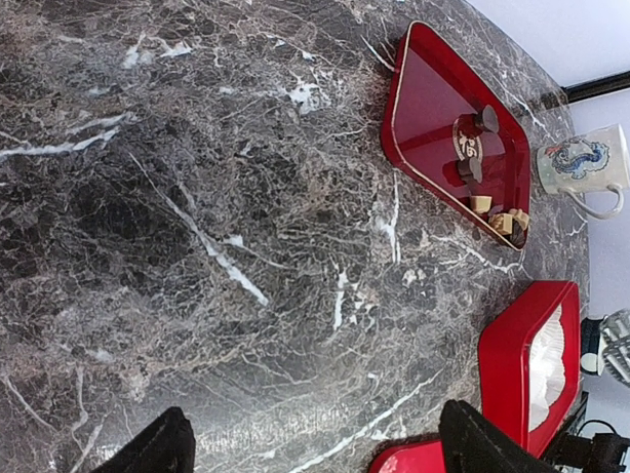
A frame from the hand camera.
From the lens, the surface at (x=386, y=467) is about 23.8 cm away.
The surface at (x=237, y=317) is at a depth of 19.6 cm.
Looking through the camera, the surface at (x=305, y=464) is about 21.0 cm away.
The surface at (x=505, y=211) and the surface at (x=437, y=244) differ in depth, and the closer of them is the surface at (x=437, y=244).
